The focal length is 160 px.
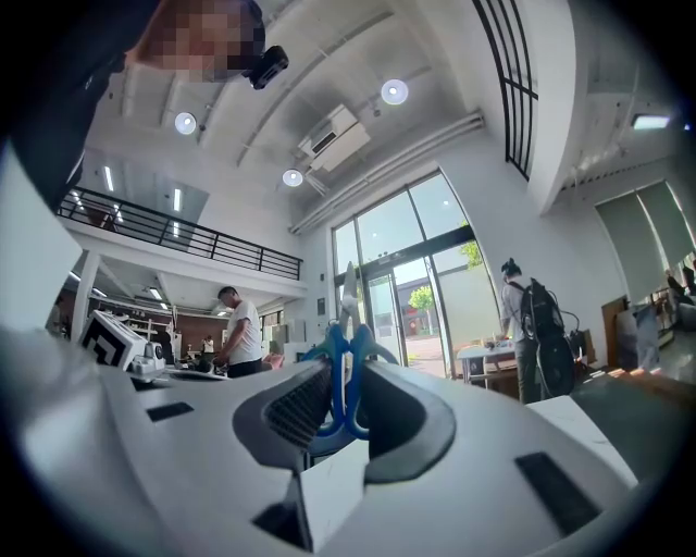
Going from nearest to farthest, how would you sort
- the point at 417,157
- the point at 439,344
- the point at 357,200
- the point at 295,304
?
the point at 439,344 < the point at 417,157 < the point at 357,200 < the point at 295,304

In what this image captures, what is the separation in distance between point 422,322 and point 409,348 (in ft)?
1.948

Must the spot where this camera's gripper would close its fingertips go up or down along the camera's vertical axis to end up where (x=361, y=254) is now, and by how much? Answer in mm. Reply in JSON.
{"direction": "up", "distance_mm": 744}

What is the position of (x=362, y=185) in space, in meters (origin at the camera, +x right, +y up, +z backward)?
(0.297, 2.532, -4.007)

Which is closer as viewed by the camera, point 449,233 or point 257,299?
point 449,233

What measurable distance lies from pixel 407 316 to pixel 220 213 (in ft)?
17.691

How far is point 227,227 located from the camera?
3696mm

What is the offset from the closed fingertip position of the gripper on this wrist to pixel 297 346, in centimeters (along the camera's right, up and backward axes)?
(-147.6, -176.5, -407.9)

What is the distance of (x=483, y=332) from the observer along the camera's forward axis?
227.6 cm

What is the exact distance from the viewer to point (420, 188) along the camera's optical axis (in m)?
3.562

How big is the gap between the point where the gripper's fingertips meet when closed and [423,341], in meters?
3.337

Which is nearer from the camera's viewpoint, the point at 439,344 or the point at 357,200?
the point at 439,344

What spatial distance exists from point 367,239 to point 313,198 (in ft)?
9.394

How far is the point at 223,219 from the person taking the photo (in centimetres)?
363.8

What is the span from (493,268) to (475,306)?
71.9 cm

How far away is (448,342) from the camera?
8.494ft

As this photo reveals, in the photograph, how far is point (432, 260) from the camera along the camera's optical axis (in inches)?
121.67

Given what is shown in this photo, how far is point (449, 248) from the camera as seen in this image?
2904 mm

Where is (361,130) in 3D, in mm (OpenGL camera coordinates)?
(228, 3431, -2957)

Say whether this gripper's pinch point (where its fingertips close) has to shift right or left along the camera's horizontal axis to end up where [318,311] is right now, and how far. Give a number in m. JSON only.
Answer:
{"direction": "left", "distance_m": 0.905}

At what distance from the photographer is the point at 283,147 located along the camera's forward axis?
147.48 inches

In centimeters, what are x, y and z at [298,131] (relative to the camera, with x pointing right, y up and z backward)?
(-143.4, 403.6, -340.2)

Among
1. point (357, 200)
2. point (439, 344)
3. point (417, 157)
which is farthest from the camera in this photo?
point (357, 200)

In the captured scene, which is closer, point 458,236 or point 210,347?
point 458,236

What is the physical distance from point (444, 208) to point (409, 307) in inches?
89.42

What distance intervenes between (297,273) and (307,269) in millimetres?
375

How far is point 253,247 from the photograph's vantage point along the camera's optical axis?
416.8cm
